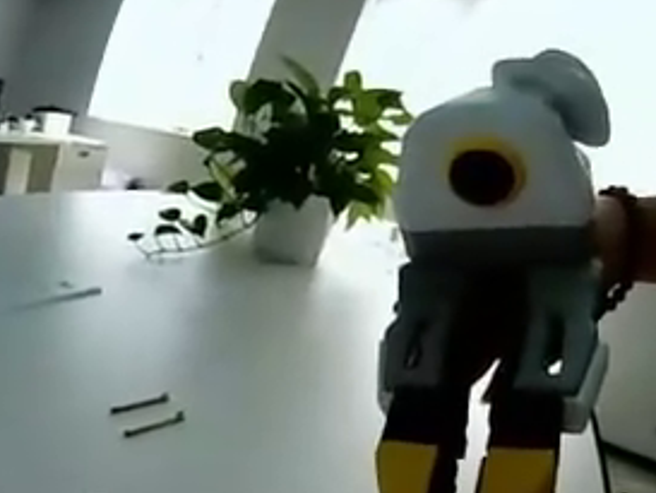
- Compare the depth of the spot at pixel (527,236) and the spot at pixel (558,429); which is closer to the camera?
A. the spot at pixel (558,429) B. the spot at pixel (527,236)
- A
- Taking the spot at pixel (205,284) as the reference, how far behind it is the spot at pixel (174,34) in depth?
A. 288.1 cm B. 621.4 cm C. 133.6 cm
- A
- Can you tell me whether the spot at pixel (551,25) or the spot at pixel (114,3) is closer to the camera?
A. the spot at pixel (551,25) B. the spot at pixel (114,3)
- A
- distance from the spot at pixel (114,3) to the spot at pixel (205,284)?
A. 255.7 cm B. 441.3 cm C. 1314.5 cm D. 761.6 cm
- B
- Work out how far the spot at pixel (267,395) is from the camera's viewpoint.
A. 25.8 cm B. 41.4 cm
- B
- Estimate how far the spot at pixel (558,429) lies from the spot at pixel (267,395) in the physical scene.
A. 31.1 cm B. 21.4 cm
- A
